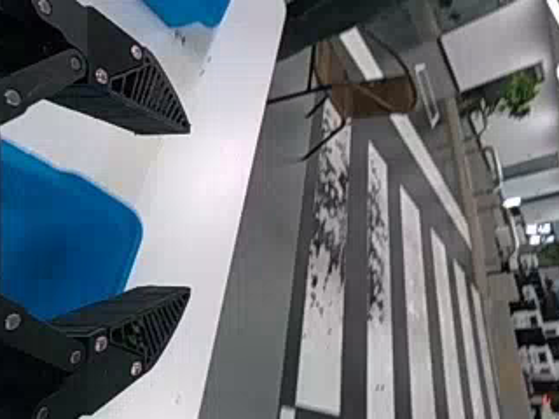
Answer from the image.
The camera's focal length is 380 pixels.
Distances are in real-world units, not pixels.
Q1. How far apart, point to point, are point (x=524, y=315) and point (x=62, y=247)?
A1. 9089 mm

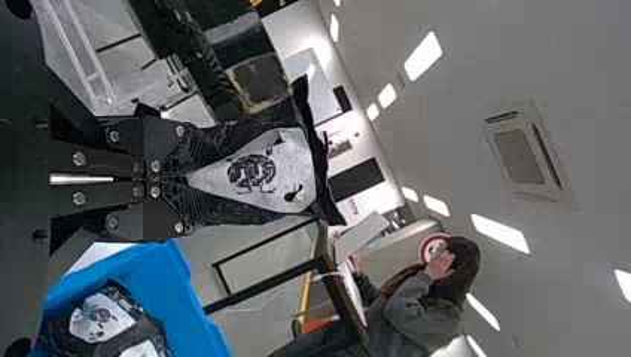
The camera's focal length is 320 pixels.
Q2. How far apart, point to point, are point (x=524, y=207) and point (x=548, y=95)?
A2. 1424 mm

